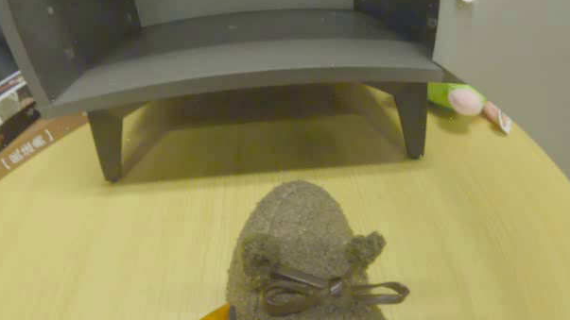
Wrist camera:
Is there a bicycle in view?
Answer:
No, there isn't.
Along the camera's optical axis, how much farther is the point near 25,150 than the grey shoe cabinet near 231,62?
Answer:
The difference in camera distance, the point near 25,150 minus the grey shoe cabinet near 231,62, is 10.6 cm.
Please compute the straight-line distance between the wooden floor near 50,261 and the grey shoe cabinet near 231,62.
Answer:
The actual distance between the wooden floor near 50,261 and the grey shoe cabinet near 231,62 is close to 26.4 cm.
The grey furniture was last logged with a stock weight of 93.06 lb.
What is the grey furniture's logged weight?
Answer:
Its logged weight is 93.06 lb.
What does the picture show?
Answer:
A fuzzy grey-brown item with a dark bow sits on a light wood-look surface in front of a dark grey piece of furniture on legs, with a green and pink object behind it to the right.
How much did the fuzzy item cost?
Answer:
The photo doesn't show its price, so I can't tell.
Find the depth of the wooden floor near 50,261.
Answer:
The wooden floor near 50,261 is at a depth of 21.5 cm.
